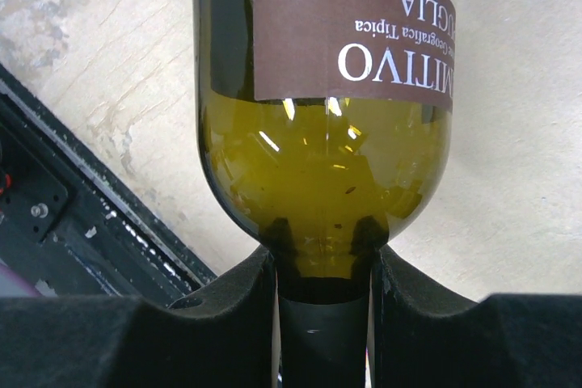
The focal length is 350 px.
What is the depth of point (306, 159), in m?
0.096
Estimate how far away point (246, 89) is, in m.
0.095
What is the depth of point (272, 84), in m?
0.092
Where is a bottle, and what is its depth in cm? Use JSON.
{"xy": [325, 72], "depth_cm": 9.1}
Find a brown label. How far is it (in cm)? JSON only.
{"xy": [368, 48], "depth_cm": 9.2}
